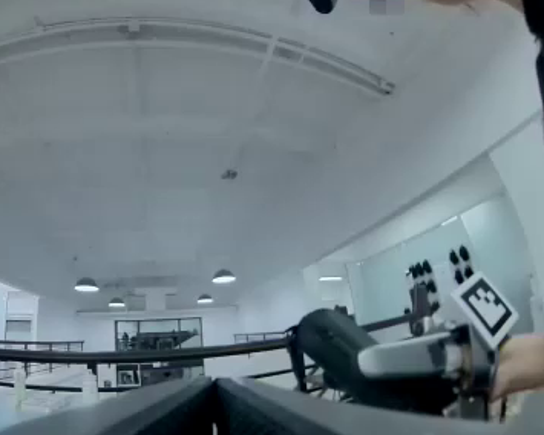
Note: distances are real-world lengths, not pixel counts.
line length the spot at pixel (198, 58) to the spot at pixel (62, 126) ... 6.2 ft
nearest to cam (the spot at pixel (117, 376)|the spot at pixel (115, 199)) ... The spot at pixel (115, 199)
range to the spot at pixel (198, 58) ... 7.2 ft
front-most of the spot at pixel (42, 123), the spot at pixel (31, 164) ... The spot at pixel (42, 123)
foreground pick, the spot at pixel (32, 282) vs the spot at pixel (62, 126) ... The spot at pixel (62, 126)
